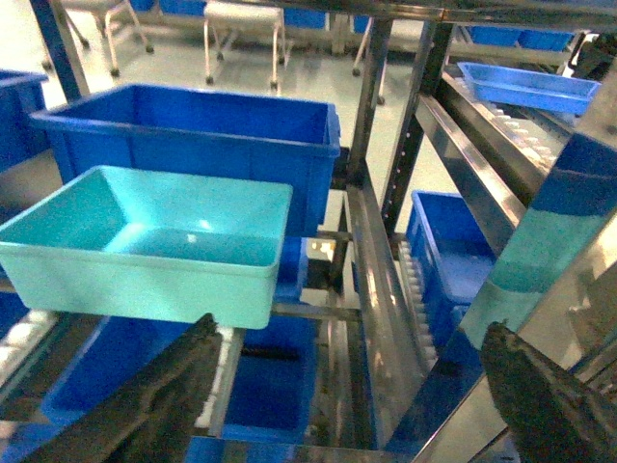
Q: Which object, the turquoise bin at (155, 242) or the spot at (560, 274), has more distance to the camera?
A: The turquoise bin at (155, 242) is further.
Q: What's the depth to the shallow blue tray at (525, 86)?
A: Looks like 89.9 centimeters.
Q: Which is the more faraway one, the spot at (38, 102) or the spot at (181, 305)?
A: It's the spot at (38, 102).
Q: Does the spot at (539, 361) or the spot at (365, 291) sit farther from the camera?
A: the spot at (365, 291)
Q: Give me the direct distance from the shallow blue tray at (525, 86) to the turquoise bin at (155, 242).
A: About 87.5 centimeters.
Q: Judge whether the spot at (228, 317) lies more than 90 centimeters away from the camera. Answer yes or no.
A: No.
